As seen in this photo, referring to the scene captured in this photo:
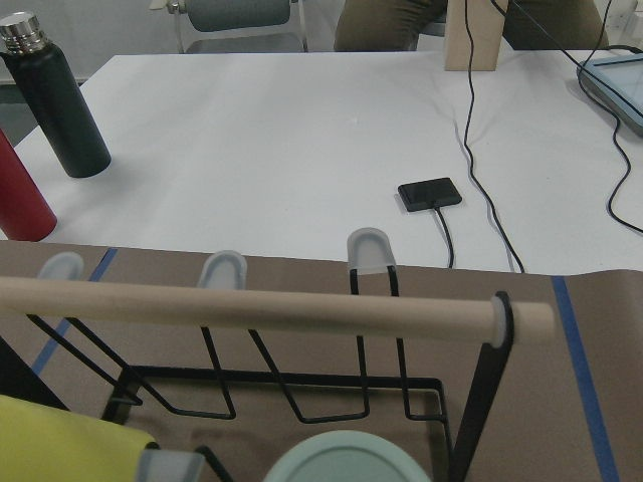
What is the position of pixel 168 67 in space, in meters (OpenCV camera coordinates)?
(-0.326, -0.373, 0.991)

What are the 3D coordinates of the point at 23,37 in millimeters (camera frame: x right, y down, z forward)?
(-372, -257, 578)

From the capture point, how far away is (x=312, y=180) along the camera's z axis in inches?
26.57

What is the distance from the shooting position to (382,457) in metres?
0.143

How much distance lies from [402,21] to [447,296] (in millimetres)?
841

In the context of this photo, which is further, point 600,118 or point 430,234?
point 600,118

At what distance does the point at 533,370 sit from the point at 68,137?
0.662 meters

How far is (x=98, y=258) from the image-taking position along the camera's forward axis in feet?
1.454

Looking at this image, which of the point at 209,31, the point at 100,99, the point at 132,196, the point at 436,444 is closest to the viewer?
the point at 436,444

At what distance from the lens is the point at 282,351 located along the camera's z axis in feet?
1.171

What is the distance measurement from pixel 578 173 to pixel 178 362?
578mm

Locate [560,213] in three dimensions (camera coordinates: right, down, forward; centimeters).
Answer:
(30.2, -3.8, 59.1)

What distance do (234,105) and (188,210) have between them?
29.0 cm

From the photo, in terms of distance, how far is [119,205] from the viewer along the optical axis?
2.179ft

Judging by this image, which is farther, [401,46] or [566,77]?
[401,46]

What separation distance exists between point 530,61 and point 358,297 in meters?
0.900

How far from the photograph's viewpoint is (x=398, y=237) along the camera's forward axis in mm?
579

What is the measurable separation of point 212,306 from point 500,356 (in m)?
0.100

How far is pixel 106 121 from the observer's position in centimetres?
84.3

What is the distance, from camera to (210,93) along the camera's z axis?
35.02 inches

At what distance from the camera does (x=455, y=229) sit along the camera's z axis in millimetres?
583

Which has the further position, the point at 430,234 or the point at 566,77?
the point at 566,77

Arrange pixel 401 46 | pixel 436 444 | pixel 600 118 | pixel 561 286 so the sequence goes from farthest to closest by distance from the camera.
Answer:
pixel 401 46, pixel 600 118, pixel 561 286, pixel 436 444
